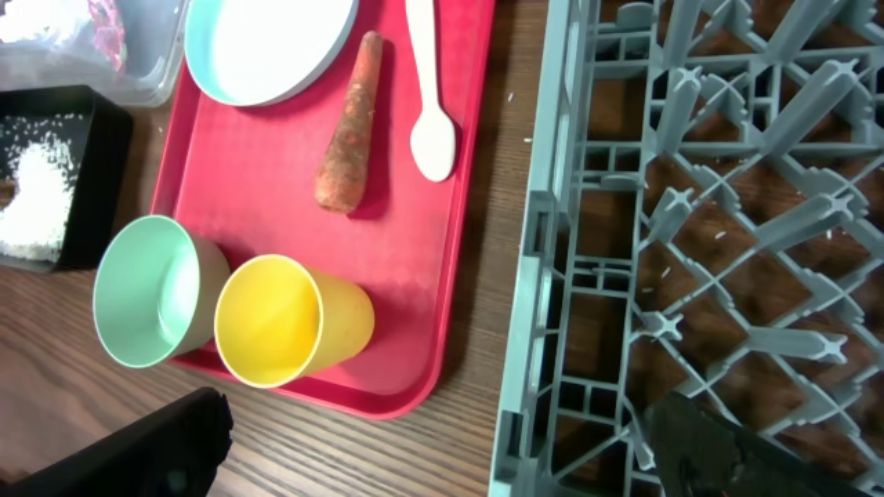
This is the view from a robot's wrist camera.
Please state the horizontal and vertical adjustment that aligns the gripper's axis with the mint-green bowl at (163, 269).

Left: 9.6 inches and down: 4.3 inches.

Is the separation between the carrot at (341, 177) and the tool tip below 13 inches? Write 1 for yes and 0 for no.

1

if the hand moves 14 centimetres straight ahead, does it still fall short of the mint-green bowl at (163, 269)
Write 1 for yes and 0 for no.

1

